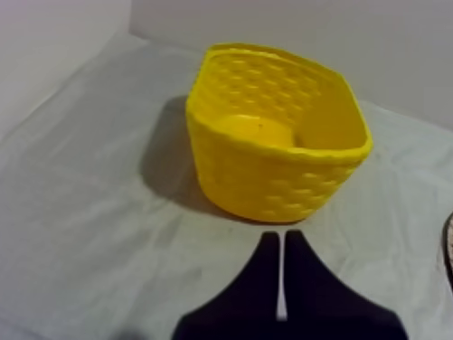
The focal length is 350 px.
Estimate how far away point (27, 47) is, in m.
0.369
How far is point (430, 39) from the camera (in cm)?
61.5
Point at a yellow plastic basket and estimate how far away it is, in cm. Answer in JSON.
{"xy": [280, 134], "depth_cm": 52.2}
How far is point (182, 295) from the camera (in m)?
0.291
